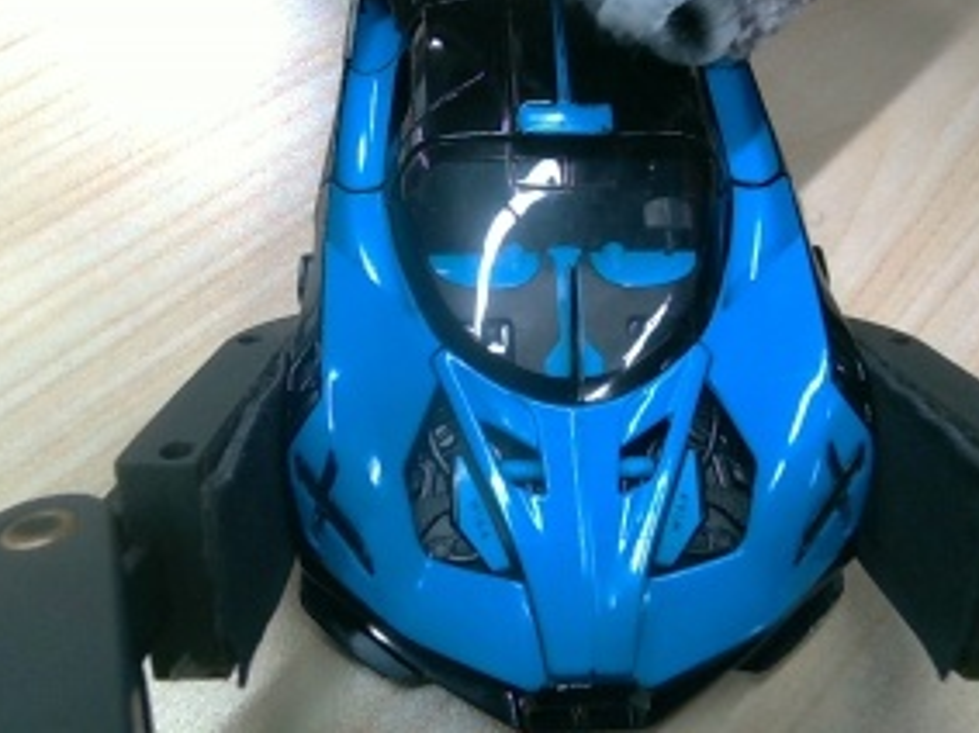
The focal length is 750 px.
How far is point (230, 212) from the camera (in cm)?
12.8
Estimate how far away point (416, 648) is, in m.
0.069
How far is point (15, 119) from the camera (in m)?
0.139
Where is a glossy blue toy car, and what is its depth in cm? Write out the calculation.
Position in the image: (582, 402)
Edge pixels: (301, 301), (863, 381)
Span in pixels = √((863 - 301)² + (381 - 301)²) = 568 px
True span ≈ 5.9 cm
Depth = focal length × true span / span in pixels = 750 × 5.9 / 568 = 7.8 cm
